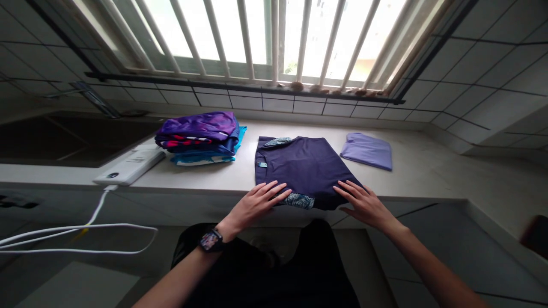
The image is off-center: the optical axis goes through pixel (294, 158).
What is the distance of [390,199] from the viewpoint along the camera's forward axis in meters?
0.41

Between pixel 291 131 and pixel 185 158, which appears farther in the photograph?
pixel 291 131

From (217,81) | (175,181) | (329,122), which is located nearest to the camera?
(175,181)

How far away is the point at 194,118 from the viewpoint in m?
0.43

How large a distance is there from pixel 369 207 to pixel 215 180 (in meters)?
0.41

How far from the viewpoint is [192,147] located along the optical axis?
36.5 centimetres

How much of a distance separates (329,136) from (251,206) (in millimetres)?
501

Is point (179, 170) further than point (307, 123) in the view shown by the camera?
No

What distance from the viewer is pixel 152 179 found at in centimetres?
35.8

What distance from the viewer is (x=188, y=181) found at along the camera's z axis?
14.28 inches

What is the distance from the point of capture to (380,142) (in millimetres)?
595

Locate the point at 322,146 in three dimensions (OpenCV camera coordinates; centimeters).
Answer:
(10.8, -6.2, 52.4)

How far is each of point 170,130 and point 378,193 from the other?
2.110ft

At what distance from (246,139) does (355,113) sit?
0.56 m

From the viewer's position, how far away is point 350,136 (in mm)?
600

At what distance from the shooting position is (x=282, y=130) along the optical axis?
70.0 centimetres

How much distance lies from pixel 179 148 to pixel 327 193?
43.3 centimetres

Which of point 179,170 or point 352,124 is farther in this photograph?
point 352,124

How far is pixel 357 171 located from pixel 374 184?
0.229 ft

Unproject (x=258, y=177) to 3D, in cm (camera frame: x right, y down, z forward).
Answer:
(-10.1, 7.3, 38.4)

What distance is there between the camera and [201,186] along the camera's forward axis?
14.11 inches

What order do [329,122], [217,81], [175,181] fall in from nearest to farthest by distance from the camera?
[175,181], [217,81], [329,122]

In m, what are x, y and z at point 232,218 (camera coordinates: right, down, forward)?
(-0.137, 0.175, 0.295)
